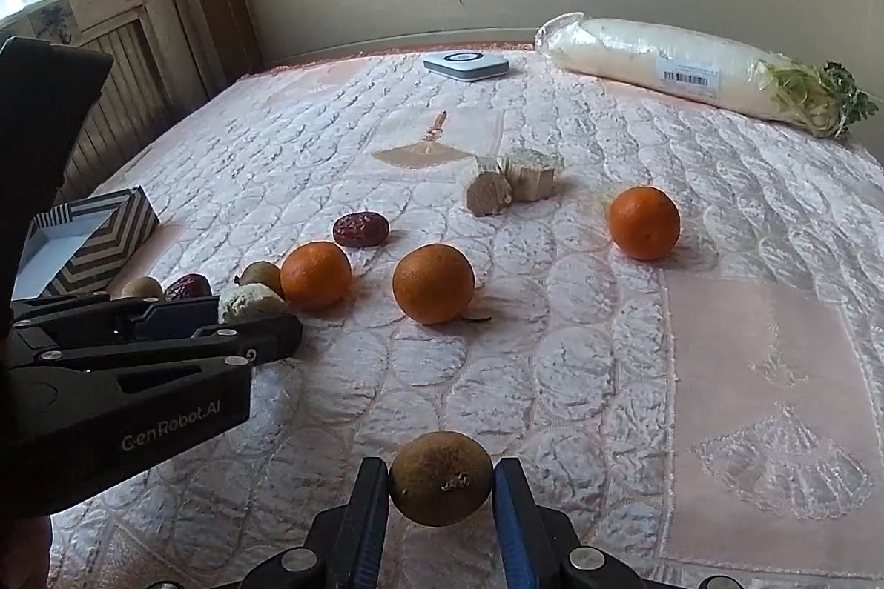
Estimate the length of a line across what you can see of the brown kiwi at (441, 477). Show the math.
Actual size ≈ 2.5 cm
Edge pixels: (440, 432), (443, 525)
Size in pixels = √((443 − 440)² + (525 − 432)²) = 93 px
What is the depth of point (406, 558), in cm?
12.7
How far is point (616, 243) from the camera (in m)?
0.197
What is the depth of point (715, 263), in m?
0.186
